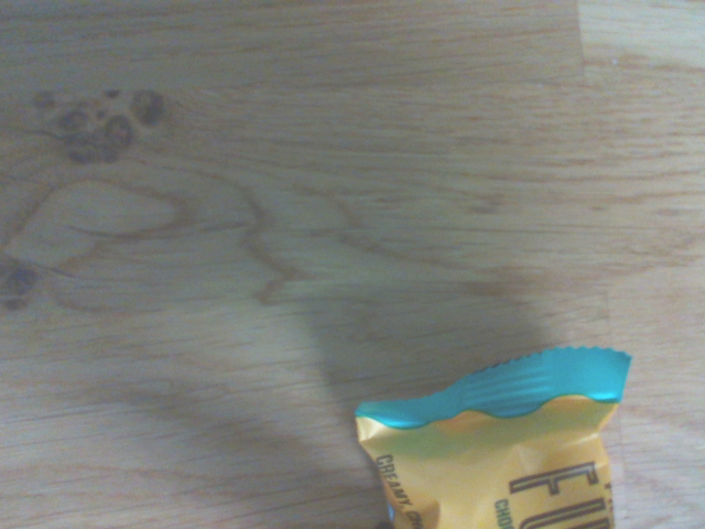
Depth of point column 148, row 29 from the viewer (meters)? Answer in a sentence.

Point column 148, row 29 is at a depth of 0.158 m.

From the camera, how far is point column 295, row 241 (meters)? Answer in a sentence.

The estimated depth of point column 295, row 241 from the camera is 0.155 m.

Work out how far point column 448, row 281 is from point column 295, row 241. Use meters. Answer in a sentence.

As the crow flies, point column 448, row 281 to point column 295, row 241 is 0.037 m.

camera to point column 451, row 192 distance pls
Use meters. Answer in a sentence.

Point column 451, row 192 is at a depth of 0.159 m.

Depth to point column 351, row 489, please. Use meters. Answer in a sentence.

Relative to the camera, point column 351, row 489 sits at a depth of 0.149 m.

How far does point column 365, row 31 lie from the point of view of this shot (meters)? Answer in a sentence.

The range from the camera to point column 365, row 31 is 0.162 m.

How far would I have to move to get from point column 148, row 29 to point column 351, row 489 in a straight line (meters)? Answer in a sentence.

The Euclidean distance from point column 148, row 29 to point column 351, row 489 measures 0.116 m.

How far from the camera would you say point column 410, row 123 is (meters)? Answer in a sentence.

The image puts point column 410, row 123 at a depth of 0.160 m.

